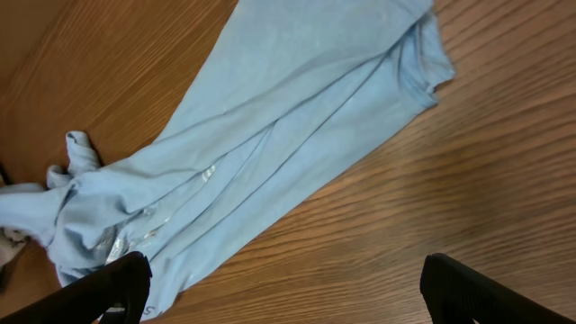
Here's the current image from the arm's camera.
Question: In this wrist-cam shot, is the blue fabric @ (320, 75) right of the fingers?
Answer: Yes.

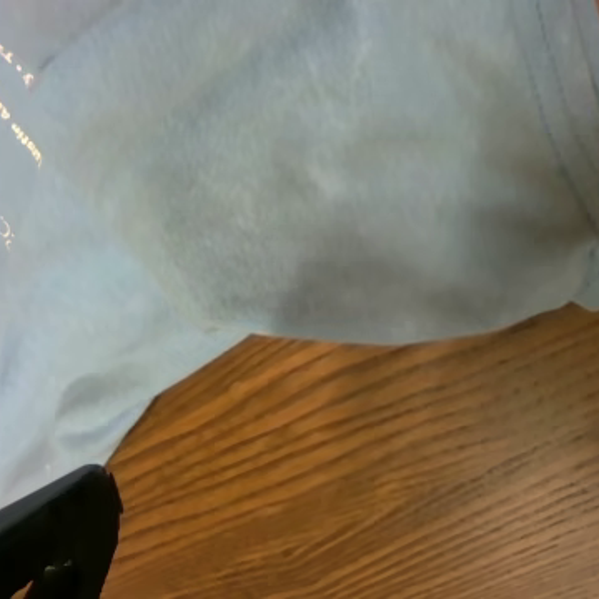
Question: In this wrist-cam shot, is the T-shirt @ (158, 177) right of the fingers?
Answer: No.

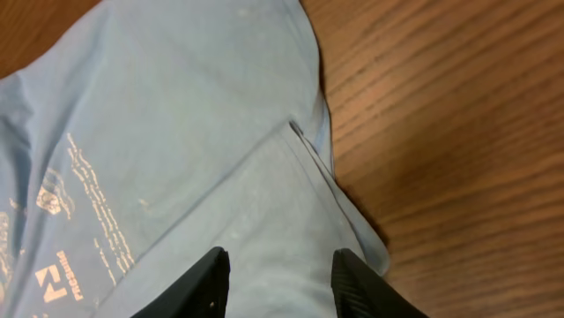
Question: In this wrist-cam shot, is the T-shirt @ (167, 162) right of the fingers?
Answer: No.

